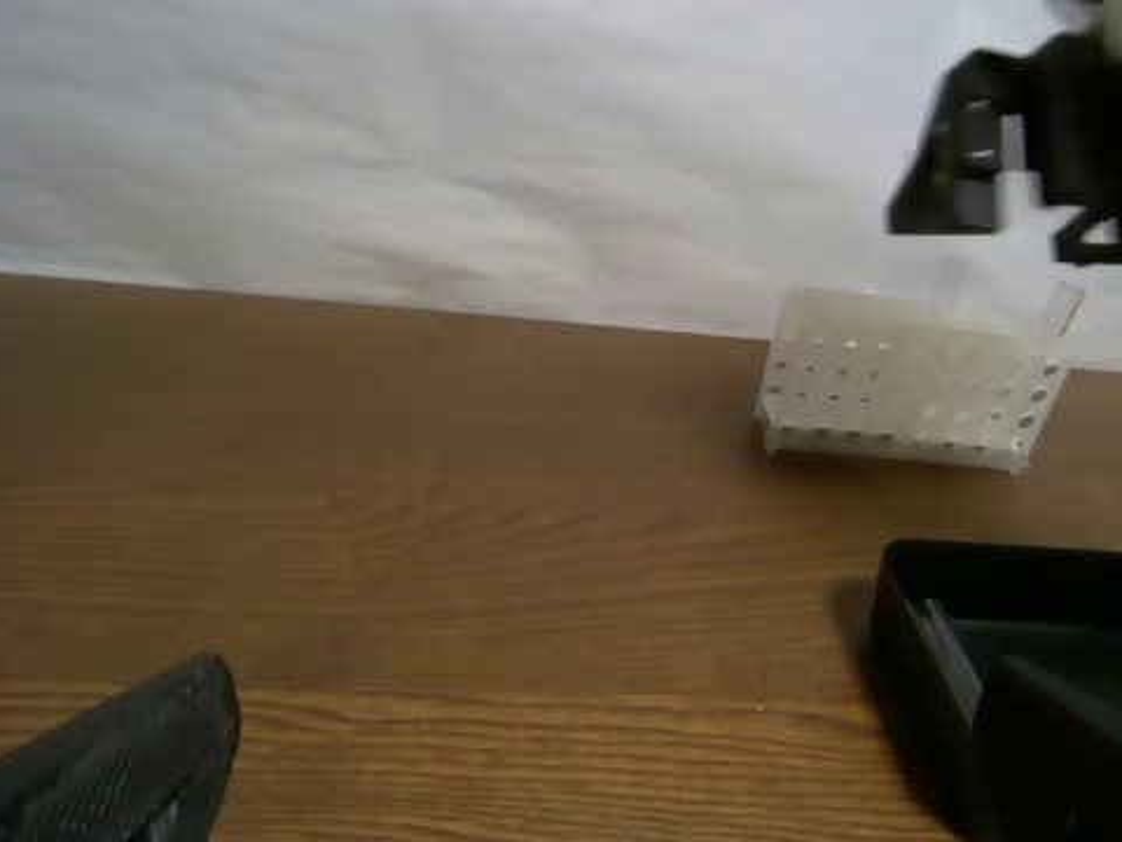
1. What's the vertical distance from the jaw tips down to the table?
17.4 centimeters
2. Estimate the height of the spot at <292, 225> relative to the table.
5.8 centimeters
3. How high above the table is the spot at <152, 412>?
0.0 centimeters
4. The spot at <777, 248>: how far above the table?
8.0 centimeters
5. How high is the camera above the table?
25.3 centimeters
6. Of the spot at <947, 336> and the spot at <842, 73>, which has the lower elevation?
the spot at <947, 336>
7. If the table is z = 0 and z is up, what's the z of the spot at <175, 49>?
17.6 centimeters
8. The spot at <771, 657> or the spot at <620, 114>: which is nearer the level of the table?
the spot at <771, 657>
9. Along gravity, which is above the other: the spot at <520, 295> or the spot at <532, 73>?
the spot at <532, 73>
